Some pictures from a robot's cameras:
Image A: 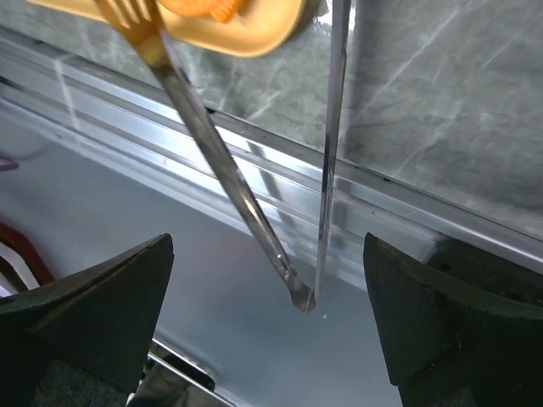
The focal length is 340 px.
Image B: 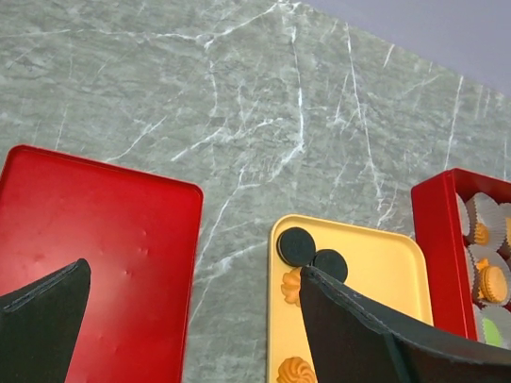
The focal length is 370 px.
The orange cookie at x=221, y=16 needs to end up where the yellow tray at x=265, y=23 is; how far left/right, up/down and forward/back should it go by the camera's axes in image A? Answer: 2.1 cm to the right; 0.0 cm down; 0.6 cm forward
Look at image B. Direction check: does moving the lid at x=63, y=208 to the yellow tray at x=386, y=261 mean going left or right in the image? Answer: Right
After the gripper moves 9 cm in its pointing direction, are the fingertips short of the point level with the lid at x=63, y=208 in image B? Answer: Yes
